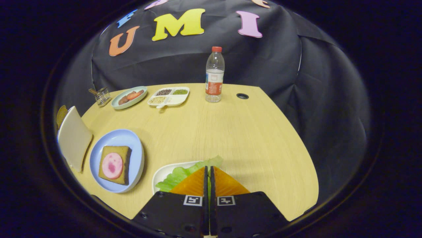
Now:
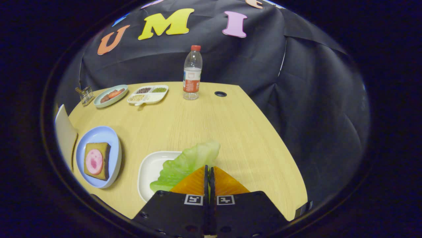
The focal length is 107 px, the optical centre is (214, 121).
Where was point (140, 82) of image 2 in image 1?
[160, 83]
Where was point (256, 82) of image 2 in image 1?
[276, 83]
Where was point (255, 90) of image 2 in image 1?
[275, 91]
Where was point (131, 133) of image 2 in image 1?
[153, 136]
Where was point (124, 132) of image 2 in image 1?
[146, 135]
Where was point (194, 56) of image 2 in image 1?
[215, 57]
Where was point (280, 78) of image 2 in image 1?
[298, 79]
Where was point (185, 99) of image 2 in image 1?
[208, 101]
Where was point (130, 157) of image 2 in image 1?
[153, 161]
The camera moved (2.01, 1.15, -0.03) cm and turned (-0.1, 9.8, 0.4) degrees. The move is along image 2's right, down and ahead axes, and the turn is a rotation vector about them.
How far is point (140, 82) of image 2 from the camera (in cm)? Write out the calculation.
Match in image 1: (160, 83)
Lens distortion: too large to triangulate
Estimated depth ≈ 56.3 cm
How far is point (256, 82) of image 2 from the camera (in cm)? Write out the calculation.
Match in image 1: (276, 83)
Lens distortion: too large to triangulate
Estimated depth ≈ 70.9 cm
